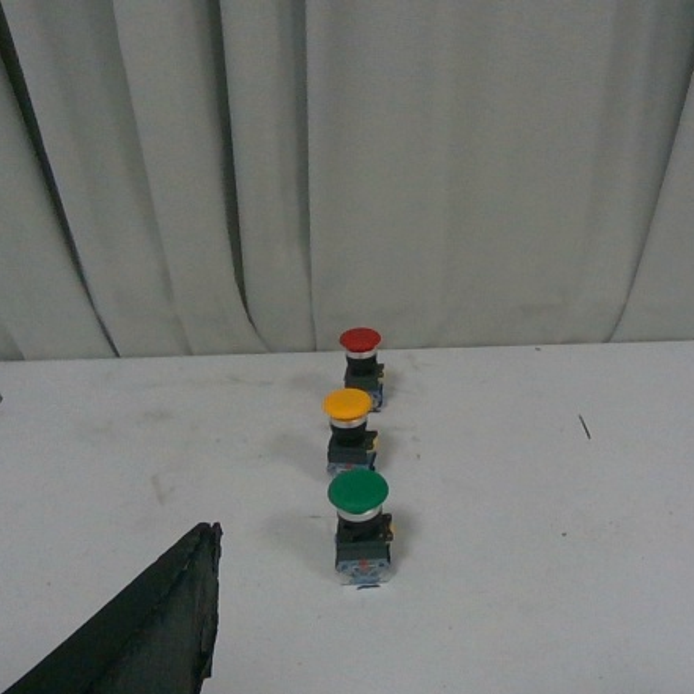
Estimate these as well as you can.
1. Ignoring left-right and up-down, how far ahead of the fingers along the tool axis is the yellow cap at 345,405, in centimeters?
~33.8 cm
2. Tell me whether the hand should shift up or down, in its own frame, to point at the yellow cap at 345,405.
Down
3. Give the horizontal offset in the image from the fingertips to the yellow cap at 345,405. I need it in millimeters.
Left 50 mm
